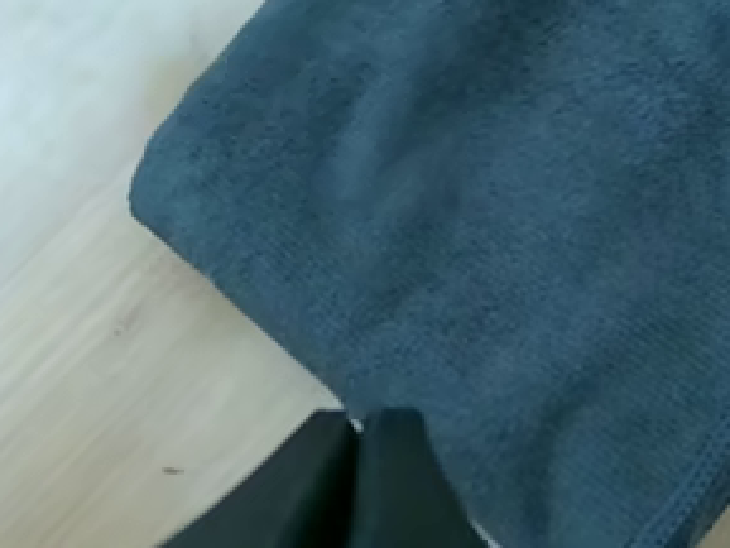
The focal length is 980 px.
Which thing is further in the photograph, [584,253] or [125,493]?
[125,493]

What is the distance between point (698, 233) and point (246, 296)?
12.6 centimetres

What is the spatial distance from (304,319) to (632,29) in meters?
0.12

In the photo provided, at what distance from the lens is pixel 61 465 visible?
0.990ft

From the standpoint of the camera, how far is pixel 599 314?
245mm

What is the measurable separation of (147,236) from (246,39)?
7.1 centimetres

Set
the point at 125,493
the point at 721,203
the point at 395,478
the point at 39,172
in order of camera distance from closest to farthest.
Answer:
1. the point at 395,478
2. the point at 721,203
3. the point at 125,493
4. the point at 39,172

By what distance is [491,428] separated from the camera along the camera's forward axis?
9.56 inches

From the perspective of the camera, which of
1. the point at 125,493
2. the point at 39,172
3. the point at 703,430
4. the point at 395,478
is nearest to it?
the point at 395,478

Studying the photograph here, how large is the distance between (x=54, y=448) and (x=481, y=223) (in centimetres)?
14.3

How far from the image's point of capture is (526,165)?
0.27m

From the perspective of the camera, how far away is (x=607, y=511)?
22.9 centimetres

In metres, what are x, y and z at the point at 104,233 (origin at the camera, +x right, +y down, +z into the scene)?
(-0.082, -0.014, 0.325)

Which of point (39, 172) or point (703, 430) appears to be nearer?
point (703, 430)

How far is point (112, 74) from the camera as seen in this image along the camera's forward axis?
346mm

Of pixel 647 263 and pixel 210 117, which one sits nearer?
pixel 647 263

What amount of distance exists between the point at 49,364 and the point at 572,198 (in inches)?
6.60

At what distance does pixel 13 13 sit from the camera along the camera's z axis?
36.8cm

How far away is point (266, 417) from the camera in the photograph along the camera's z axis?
0.949 feet

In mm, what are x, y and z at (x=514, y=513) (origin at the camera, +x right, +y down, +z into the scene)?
(36, 57, 239)

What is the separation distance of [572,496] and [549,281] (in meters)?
0.06

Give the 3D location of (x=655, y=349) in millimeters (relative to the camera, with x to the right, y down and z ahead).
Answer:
(71, 19, 237)

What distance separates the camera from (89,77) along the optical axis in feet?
1.15
